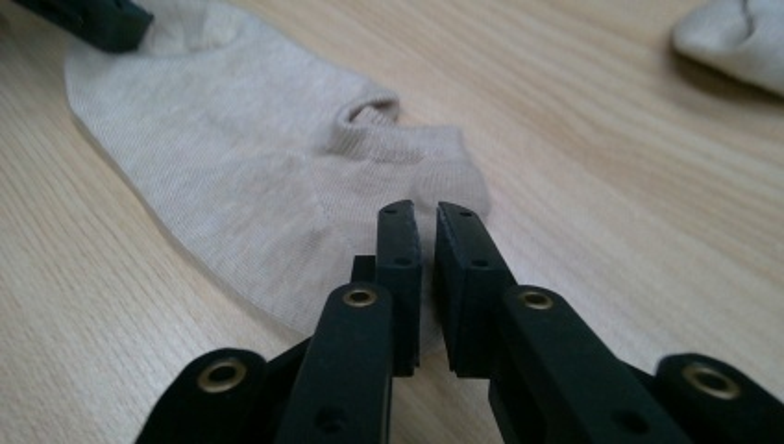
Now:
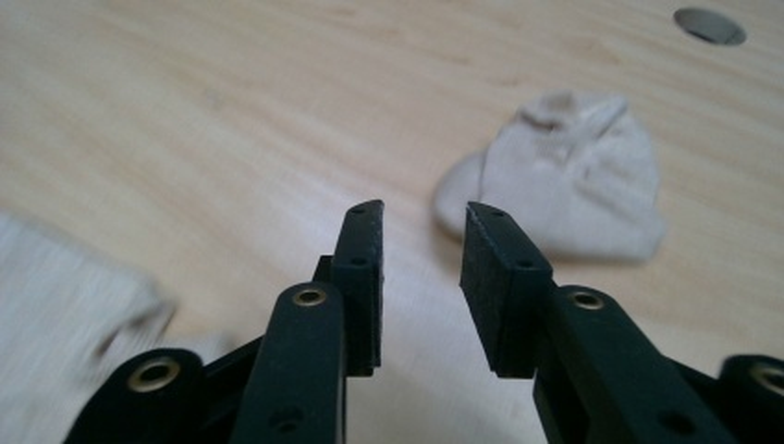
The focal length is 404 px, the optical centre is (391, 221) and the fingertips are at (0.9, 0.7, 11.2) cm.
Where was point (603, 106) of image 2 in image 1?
out of view
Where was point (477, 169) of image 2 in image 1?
[737, 3]
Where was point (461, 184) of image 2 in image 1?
[717, 15]
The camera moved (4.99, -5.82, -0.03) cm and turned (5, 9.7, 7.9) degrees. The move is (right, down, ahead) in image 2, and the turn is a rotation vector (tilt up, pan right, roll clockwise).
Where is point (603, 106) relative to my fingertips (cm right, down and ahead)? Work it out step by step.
Same point in image 1: out of view, so can't triangulate
Depth by eye ≈ 21.5 cm
Right of the camera = (x - centre x) · depth / focal length = (603 - 391) · 21.5 / 404 = 11.3 cm
Down from the camera = (y - centre y) · depth / focal length = (106 - 221) · 21.5 / 404 = -6.1 cm
From the fingertips = (right, down, depth) - fingertips = (11.3, -6.1, 21.5) - (0.9, 0.7, 11.2) = (10.4, -6.8, 10.3) cm
If I closed now, would that point be between the fingertips? no
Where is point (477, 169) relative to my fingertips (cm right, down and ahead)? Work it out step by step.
Same point in image 1: (737, 3)
Lens distortion: small
With the camera's turn undone = (737, 3) rotated by (-5, -9.7, -7.9) degrees = (597, 33)
Disparity in y = 33 - 169 = -136 px
Pixels from centre = 33 - 221 = -188 px
Depth = (focal length · move down - pixels from centre · move ahead) / disparity = (404 · (-5.82) - (-188) · (-0.03)) / (-136) = (-2351.28 - 5.64) / (-136) = -2356.92 / (-136) = 17.3 cm
Right of the camera = (x - centre x) · depth / focal length = (477 - 391) · 17.3 / 404 = 3.7 cm
Down from the camera = (y - centre y) · depth / focal length = (169 - 221) · 17.3 / 404 = -2.2 cm
From the fingertips = (right, down, depth) - fingertips = (3.7, -2.2, 17.3) - (0.9, 0.7, 11.2) = (2.8, -2.9, 6.1) cm
If I closed now, would that point be between the fingertips? no
